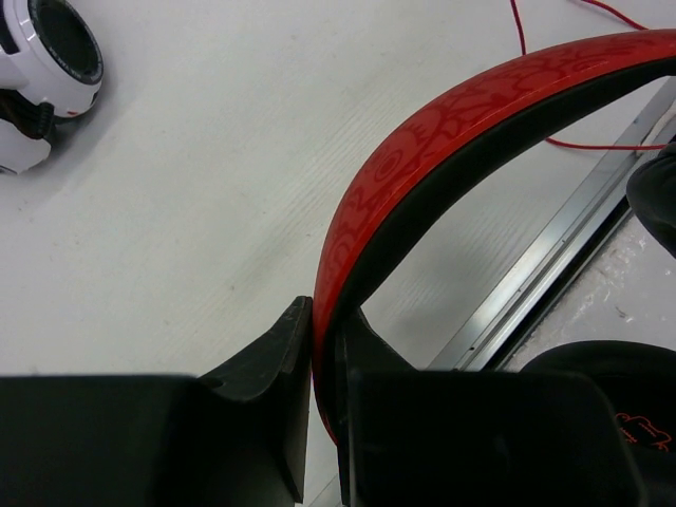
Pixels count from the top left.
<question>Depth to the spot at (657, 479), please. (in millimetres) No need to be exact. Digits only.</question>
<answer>130</answer>
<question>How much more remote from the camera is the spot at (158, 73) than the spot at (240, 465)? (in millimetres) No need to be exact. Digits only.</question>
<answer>296</answer>
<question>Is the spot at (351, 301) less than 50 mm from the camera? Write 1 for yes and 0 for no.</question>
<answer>0</answer>
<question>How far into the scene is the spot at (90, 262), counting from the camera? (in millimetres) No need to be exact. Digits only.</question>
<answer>342</answer>
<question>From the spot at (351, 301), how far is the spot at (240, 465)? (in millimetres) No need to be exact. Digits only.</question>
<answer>58</answer>
